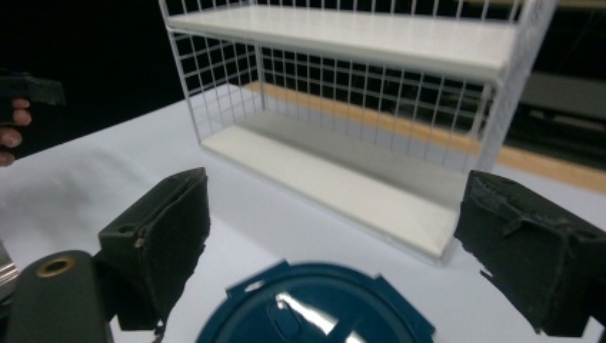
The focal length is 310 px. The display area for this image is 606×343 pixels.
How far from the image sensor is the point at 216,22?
36.6 centimetres

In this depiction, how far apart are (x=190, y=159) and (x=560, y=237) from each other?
489mm

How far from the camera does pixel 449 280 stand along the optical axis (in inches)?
11.66

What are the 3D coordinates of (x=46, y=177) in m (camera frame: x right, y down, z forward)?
(-0.385, 0.010, 0.463)

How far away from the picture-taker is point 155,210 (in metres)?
0.068

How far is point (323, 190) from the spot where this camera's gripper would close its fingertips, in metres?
0.282

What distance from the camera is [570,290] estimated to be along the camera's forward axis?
6.2cm

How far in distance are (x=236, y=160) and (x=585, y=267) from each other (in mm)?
430

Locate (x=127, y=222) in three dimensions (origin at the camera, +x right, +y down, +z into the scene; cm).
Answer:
(-3.6, 1.1, 6.4)

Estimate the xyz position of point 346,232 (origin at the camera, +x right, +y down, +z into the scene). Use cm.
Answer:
(5.0, 6.9, 35.3)

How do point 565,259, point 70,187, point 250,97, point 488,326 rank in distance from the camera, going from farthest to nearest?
1. point 250,97
2. point 70,187
3. point 488,326
4. point 565,259

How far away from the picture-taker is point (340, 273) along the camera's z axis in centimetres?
22.7

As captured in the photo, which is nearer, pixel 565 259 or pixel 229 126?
pixel 565 259

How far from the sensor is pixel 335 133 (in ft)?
1.684

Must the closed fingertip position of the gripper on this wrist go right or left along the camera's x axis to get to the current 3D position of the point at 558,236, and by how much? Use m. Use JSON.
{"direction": "right", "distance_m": 0.043}

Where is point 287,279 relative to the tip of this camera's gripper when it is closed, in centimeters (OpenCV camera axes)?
(-1.9, 7.2, 11.3)

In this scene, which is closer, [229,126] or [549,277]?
[549,277]

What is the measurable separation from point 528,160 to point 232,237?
0.442 metres

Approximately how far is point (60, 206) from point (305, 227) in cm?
32.8

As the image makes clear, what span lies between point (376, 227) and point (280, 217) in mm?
114

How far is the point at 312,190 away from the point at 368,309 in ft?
0.671

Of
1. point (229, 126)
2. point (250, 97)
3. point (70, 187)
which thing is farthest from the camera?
point (250, 97)

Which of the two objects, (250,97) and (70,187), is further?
(250,97)

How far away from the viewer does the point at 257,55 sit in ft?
1.810

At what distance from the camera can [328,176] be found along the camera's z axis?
41.9 centimetres

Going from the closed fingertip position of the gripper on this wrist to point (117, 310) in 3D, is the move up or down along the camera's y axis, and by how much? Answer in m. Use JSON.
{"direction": "down", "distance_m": 0.023}

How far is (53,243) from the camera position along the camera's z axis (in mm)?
354
